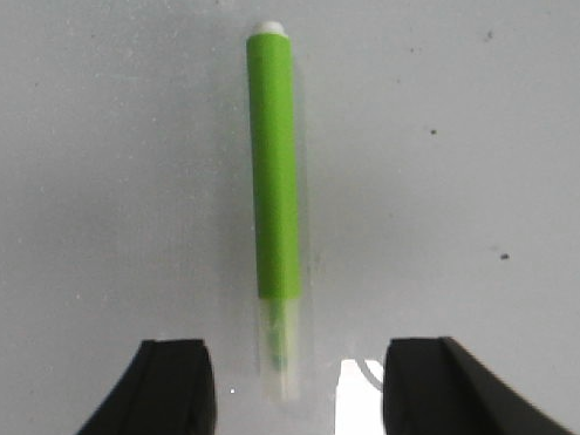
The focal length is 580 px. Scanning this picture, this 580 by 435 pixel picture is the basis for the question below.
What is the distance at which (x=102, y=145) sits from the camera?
0.225 m

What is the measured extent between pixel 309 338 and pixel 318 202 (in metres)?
0.053

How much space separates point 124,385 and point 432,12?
7.41 inches

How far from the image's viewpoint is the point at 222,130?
0.739ft

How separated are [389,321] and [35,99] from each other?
162 millimetres

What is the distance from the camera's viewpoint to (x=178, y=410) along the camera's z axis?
0.090 m

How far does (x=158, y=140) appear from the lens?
0.738 ft

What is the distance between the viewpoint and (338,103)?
0.226 metres

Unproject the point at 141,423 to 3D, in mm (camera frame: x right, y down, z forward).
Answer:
(-23, 31, 87)

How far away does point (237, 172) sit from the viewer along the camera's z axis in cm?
22.5

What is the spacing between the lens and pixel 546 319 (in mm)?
222

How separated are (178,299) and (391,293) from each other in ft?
0.271

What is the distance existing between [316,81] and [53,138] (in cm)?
10.5

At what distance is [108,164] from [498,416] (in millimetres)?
180

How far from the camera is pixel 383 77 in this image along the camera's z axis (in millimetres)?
226

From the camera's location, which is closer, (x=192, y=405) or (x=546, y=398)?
(x=192, y=405)

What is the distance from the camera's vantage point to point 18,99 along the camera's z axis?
0.225 meters

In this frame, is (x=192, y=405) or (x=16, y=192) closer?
(x=192, y=405)

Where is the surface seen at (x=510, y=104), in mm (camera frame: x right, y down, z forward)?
(85, -43, 225)

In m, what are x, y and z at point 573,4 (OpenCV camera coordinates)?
(0.109, -0.082, 0.227)

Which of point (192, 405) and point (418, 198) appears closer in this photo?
point (192, 405)
